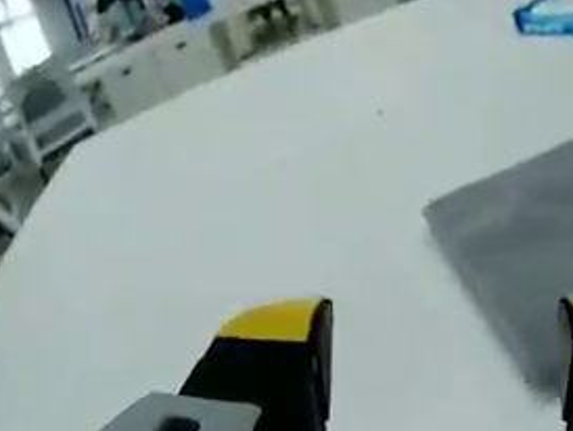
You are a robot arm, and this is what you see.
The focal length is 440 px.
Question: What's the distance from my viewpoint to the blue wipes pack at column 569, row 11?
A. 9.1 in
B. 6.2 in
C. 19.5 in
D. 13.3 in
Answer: C.

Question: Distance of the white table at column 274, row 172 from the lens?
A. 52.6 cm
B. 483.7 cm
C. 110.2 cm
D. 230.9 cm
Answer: A.

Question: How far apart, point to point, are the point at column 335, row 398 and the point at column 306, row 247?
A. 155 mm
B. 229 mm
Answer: A.

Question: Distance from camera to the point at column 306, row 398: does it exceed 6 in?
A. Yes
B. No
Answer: B.

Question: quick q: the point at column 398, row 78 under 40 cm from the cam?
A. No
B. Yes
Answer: A.

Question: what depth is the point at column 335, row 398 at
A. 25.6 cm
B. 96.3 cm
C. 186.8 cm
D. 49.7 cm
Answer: A.

